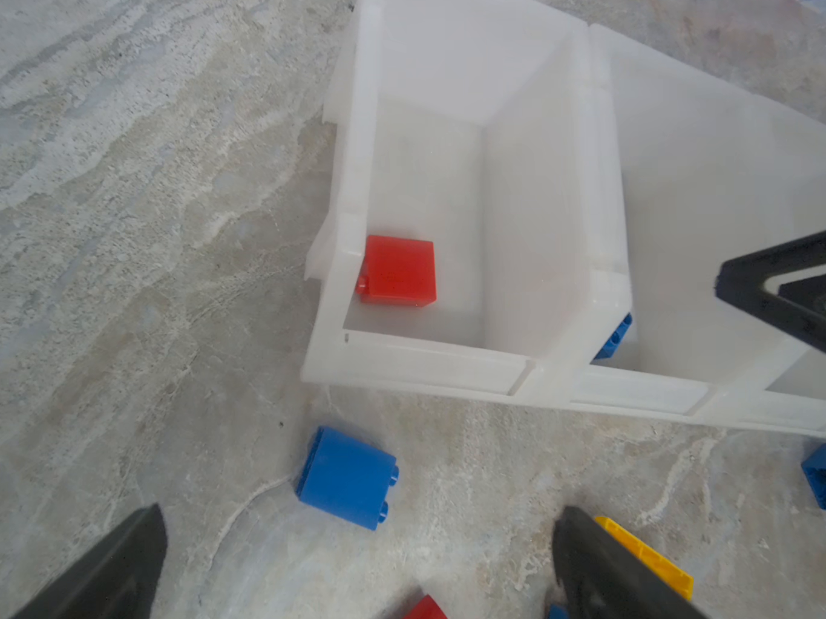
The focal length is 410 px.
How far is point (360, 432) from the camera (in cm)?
20.6
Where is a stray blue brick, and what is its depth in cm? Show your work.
Position in the image: (347, 476)
Edge pixels: (305, 460), (387, 493)
Apparent size = √((387 − 305)² + (493 − 460)²) = 88 px
Actual size ≈ 4.0 cm
Depth = focal length × actual size ÷ apparent size = 410 × 4.0 ÷ 88 = 18.6 cm
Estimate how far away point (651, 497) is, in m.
0.248
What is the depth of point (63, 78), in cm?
20.0
